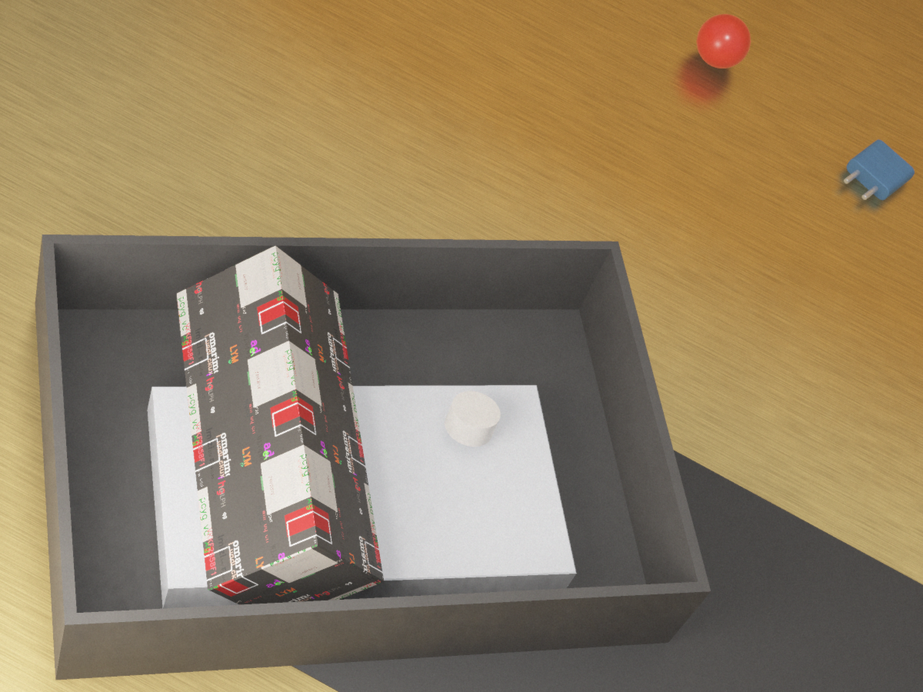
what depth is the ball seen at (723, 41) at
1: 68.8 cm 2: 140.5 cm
2
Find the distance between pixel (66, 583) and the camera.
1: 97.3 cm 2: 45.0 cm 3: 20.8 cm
1
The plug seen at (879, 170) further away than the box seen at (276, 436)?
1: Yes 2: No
1
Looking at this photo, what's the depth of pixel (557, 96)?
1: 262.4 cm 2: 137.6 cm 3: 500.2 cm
2
